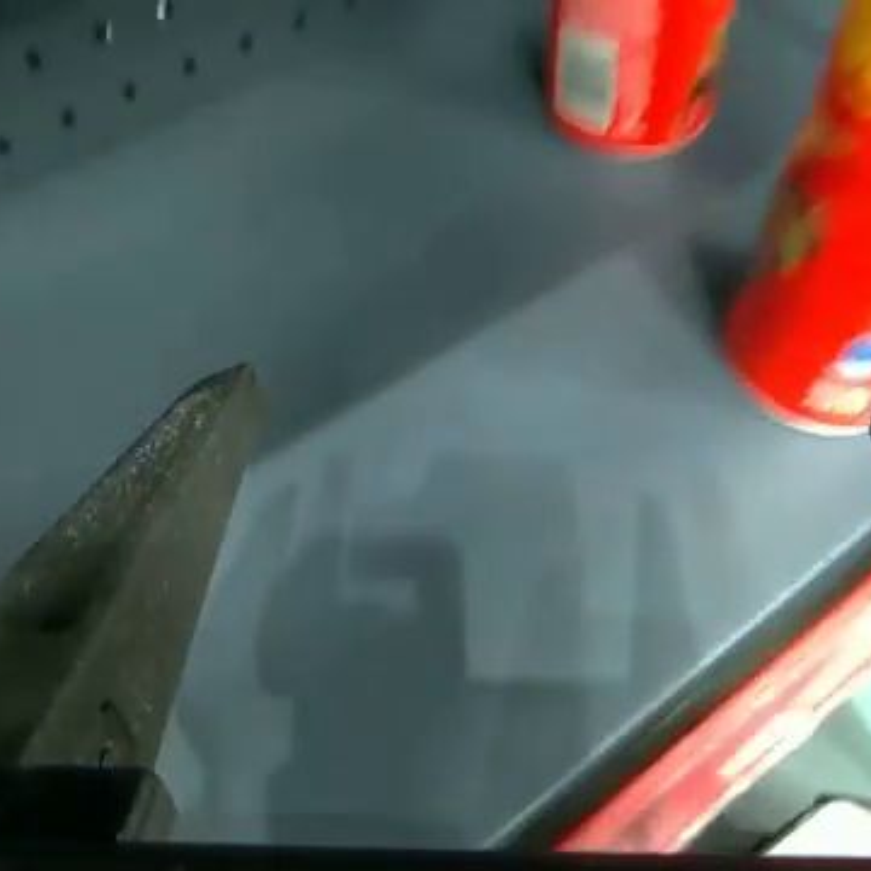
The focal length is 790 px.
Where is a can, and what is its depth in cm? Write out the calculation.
Location: (635, 49)
Opposite edges: (548, 78), (714, 78)
Apparent size = 714 - 548 = 166 px
True size ≈ 5.9 cm
Distance from the camera = focal length × true size / apparent size = 790 × 5.9 / 166 = 28.1 cm
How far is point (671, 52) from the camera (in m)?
0.262
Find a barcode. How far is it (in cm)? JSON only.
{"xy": [586, 52], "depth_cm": 26.9}
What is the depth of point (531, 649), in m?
0.204
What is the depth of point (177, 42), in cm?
29.4
